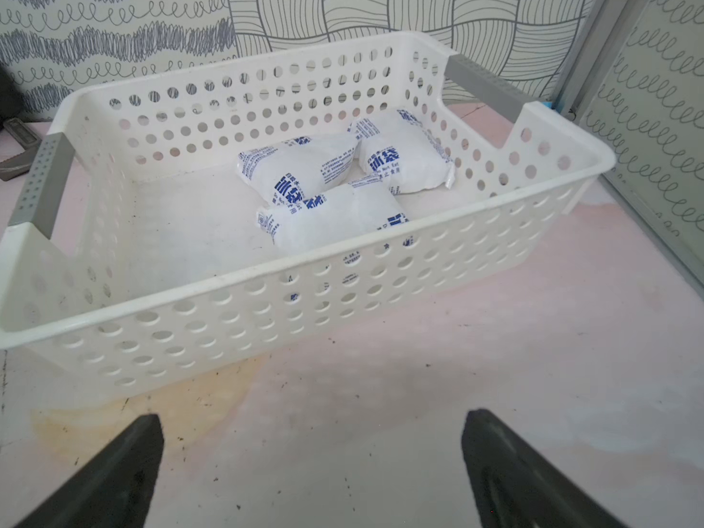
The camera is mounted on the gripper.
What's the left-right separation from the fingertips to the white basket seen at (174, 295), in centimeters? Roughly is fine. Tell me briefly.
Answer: For the white basket: 5 cm left.
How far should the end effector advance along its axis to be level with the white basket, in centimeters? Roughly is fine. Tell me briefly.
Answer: The white basket: 4 cm.
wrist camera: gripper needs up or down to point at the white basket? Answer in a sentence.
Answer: It has to go up to point at the white basket.
